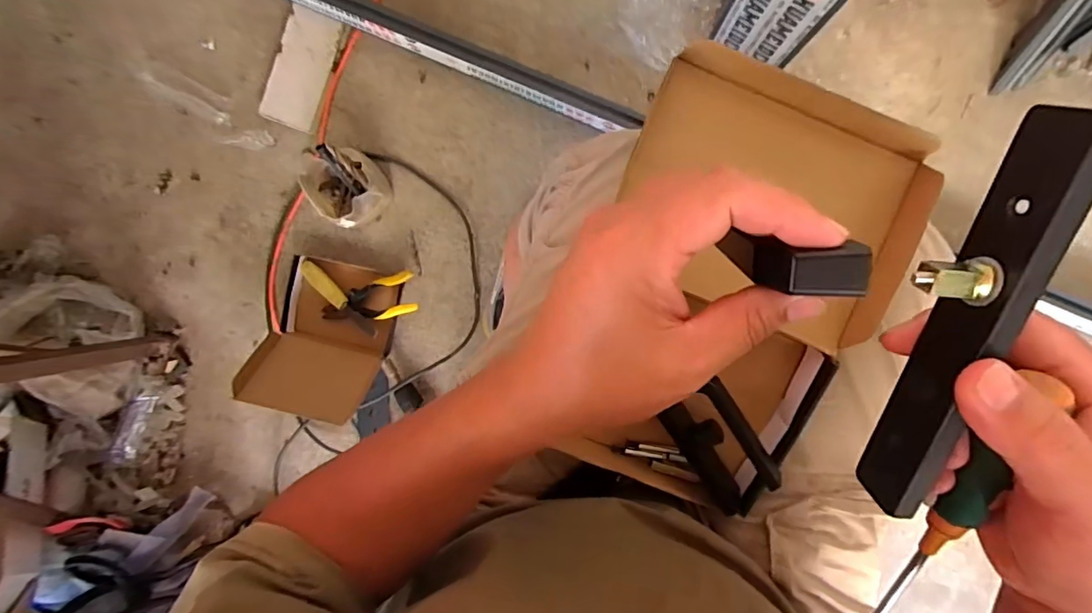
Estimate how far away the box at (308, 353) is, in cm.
90.0
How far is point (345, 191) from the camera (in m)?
0.850
